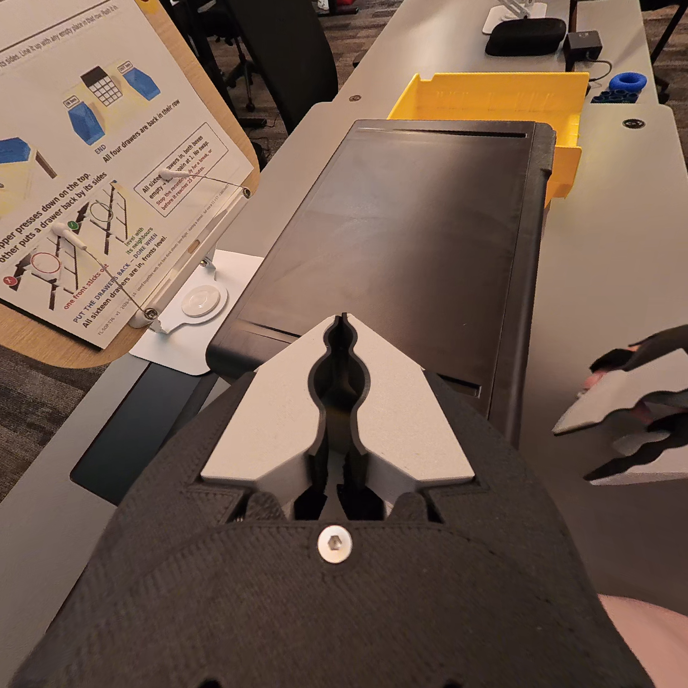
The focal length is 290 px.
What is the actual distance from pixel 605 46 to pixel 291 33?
0.859m

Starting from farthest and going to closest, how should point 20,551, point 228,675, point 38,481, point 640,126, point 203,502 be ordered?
1. point 640,126
2. point 38,481
3. point 20,551
4. point 203,502
5. point 228,675

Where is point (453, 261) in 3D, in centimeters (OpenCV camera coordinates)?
(6.2, -4.7, 16.5)

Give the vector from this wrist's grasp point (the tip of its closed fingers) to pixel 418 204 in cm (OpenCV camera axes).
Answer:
(5.0, -7.9, 4.0)

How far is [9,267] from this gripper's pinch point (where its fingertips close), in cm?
26.3

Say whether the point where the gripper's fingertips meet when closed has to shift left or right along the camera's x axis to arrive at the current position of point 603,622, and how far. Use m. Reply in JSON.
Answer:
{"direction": "right", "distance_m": 0.041}

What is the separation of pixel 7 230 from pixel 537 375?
51.0 cm

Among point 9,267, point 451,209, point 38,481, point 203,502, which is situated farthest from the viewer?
point 38,481

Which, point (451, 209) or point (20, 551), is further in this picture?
point (20, 551)

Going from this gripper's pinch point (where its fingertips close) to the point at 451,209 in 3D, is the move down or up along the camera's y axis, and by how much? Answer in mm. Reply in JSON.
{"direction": "up", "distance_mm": 72}

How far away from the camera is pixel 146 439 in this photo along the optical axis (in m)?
0.366

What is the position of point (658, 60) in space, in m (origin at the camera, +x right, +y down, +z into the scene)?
(2.058, -1.859, 1.892)

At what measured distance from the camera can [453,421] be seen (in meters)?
0.078

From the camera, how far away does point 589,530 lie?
26.6 cm

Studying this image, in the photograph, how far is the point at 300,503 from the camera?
0.306 metres

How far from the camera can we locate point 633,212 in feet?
1.442

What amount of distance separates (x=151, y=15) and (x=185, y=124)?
0.292 feet

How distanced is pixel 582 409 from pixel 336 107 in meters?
0.884

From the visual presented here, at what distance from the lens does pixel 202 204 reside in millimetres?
328

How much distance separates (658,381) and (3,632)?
0.622 meters

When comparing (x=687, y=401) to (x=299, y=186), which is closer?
(x=687, y=401)

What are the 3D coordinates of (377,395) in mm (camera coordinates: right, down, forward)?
(10, 15, 86)

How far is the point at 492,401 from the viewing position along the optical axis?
12.5 cm

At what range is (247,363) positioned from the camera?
0.153 meters

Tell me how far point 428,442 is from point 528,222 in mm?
166

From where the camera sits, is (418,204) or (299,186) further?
(299,186)

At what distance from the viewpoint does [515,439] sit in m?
0.120
